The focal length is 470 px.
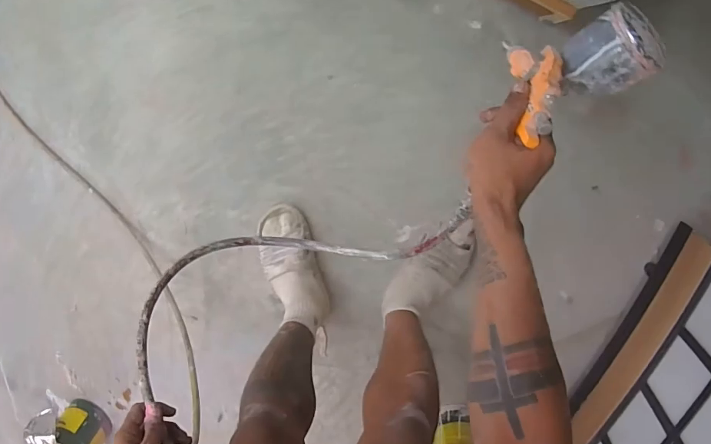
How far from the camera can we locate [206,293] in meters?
1.053

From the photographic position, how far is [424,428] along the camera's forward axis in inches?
23.14

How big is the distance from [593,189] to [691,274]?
0.888 feet

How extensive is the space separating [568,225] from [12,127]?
1303 millimetres

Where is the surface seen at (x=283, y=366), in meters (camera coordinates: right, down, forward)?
(-0.119, 0.235, 0.743)

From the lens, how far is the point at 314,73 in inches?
34.01

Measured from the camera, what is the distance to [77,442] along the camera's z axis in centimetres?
103.4

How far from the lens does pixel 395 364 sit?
71.6cm

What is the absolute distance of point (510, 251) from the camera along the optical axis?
419mm

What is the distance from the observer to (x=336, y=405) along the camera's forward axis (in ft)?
3.638

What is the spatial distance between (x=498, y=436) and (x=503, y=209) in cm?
20.8

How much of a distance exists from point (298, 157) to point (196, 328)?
495mm

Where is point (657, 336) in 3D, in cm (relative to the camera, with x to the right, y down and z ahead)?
(61.6, 20.6, 79.4)

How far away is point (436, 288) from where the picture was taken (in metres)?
0.924

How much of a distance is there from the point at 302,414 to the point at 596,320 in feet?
2.357

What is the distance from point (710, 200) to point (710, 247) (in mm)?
237

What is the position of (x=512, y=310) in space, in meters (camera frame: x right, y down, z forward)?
(0.142, 0.077, 0.402)

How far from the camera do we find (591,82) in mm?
422
